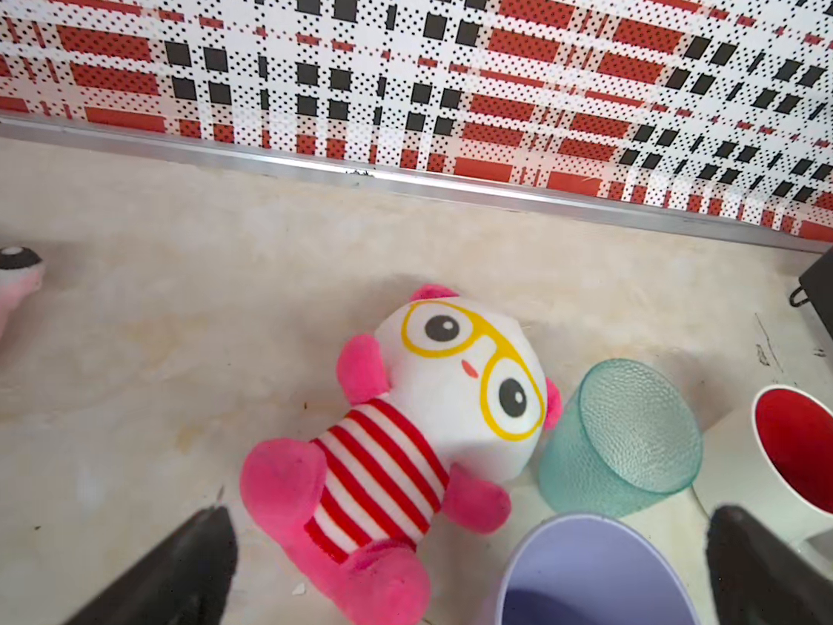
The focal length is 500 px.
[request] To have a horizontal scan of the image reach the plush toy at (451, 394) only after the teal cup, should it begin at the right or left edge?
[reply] Right
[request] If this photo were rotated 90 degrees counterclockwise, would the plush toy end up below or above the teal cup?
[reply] Below
